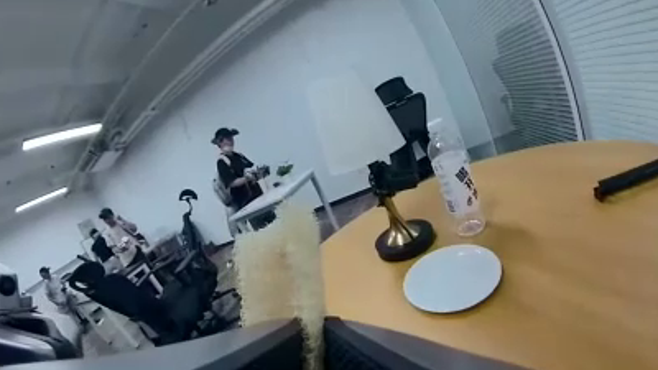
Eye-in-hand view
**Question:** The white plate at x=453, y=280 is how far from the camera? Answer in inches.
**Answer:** The white plate at x=453, y=280 sits about 13.8 inches away.

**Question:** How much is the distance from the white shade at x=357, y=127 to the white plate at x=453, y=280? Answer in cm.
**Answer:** Straight line: 29.3 centimeters.

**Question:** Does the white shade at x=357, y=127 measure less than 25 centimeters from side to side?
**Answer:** Yes.

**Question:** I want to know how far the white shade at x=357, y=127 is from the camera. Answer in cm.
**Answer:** Estimated at 41.1 centimeters.

